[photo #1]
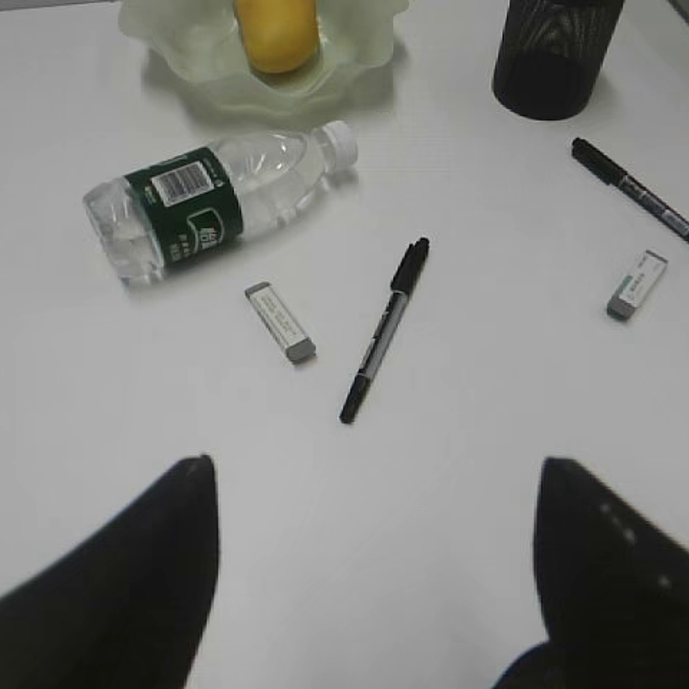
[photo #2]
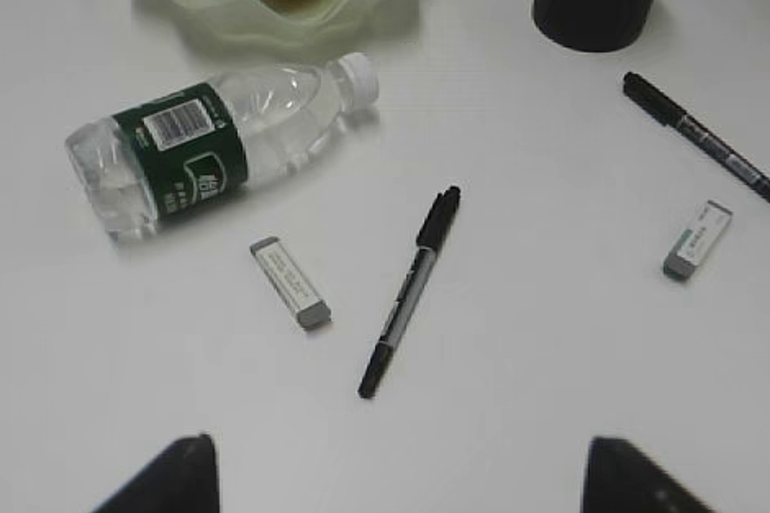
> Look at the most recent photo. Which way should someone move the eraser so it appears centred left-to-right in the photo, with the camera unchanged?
left
